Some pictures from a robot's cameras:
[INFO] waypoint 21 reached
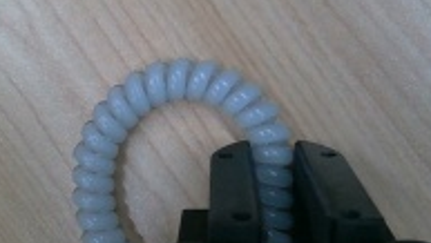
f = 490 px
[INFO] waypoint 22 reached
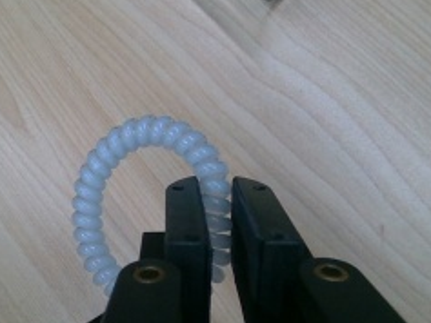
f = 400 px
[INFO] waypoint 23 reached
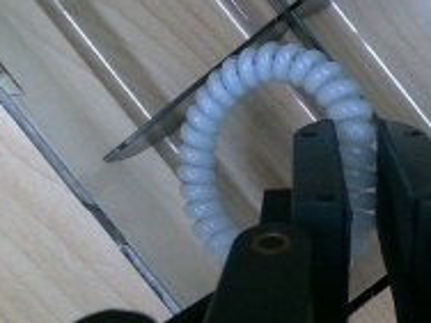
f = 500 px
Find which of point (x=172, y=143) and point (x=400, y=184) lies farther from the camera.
point (x=172, y=143)
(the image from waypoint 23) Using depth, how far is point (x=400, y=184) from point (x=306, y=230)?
1.8 centimeters
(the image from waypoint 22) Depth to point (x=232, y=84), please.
20.2 centimeters
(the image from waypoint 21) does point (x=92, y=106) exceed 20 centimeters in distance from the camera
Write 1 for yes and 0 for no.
0
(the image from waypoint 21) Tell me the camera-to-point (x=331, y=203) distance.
7.2 centimeters
